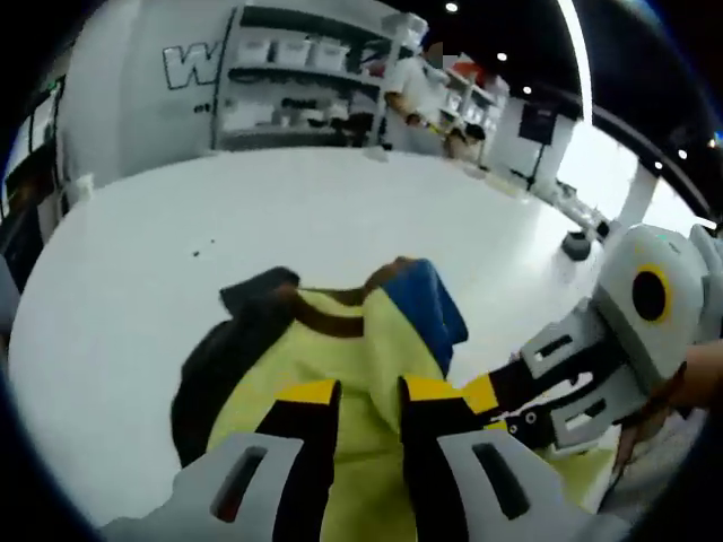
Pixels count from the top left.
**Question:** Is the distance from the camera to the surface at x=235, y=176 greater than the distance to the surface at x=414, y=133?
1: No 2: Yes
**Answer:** 1

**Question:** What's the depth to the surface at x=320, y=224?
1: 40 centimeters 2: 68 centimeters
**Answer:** 1

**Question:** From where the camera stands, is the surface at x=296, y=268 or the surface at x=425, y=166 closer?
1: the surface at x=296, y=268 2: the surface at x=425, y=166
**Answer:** 1

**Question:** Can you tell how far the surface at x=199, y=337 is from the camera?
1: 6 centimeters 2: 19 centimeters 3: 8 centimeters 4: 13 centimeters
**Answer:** 2

